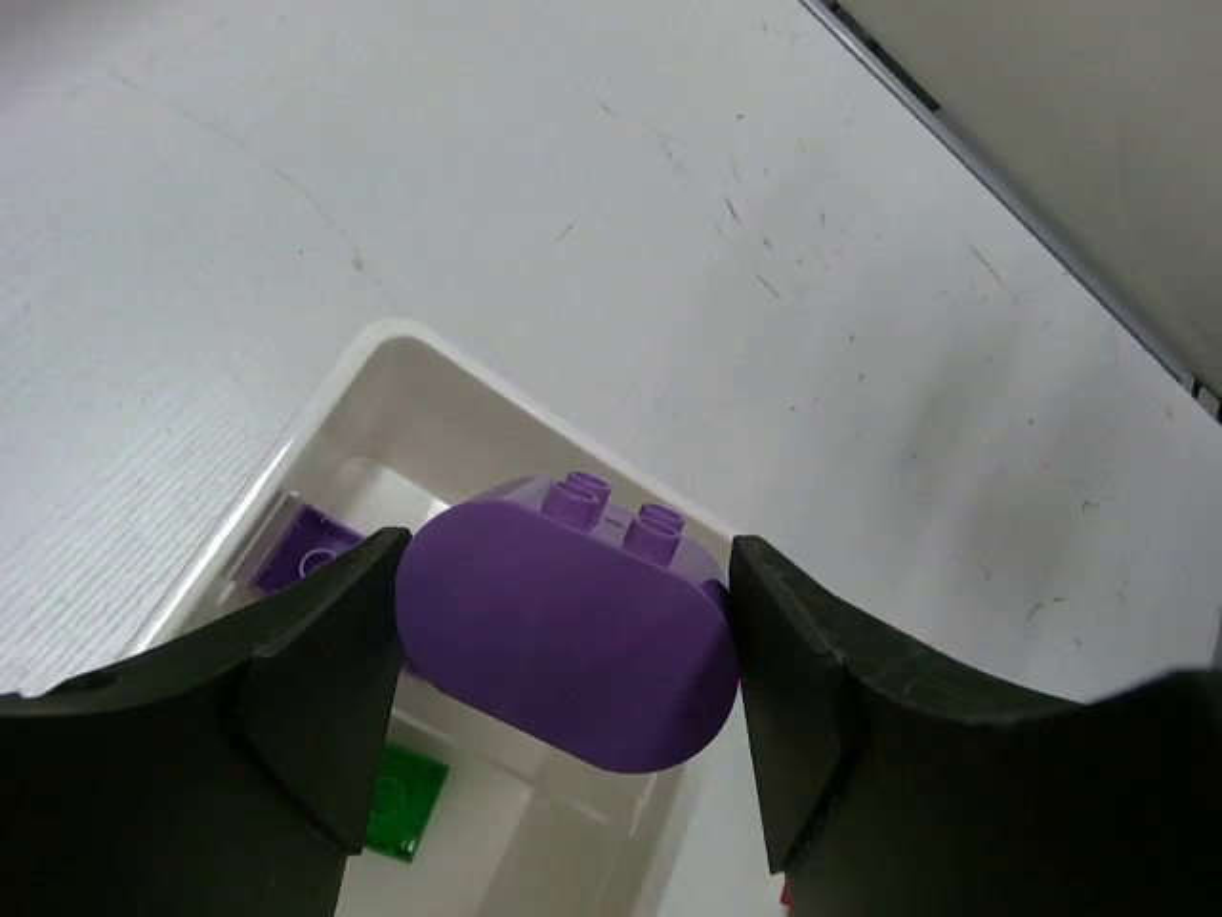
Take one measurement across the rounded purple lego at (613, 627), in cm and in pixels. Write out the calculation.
Real size ~ 6.1 cm
Edges: (416, 533), (736, 687)
Size in pixels = sqrt((736 - 416)**2 + (687 - 533)**2) = 355 px
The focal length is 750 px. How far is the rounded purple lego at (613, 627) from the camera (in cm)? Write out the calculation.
Distance from the camera = focal length * real size / size in pixels = 750 * 6.1 / 355 = 12.9 cm
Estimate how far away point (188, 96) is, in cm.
28.9
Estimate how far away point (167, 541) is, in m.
0.251
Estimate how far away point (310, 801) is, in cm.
9.7
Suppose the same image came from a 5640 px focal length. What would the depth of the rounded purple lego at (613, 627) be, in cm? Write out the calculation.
Distance from the camera = focal length * real size / size in pixels = 5640 * 6.1 / 355 = 96.9 cm
